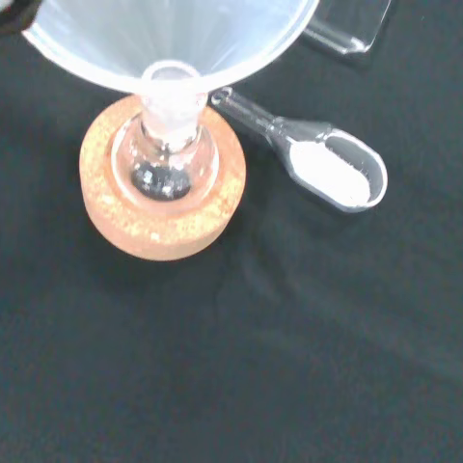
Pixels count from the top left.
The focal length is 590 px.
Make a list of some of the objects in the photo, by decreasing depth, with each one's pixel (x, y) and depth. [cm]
clear plastic container: [340, 27]; 36.6 cm
clear scoop: [331, 163]; 32.5 cm
white powder: [317, 166]; 32.3 cm
round-bottom glass flask: [164, 161]; 25.9 cm

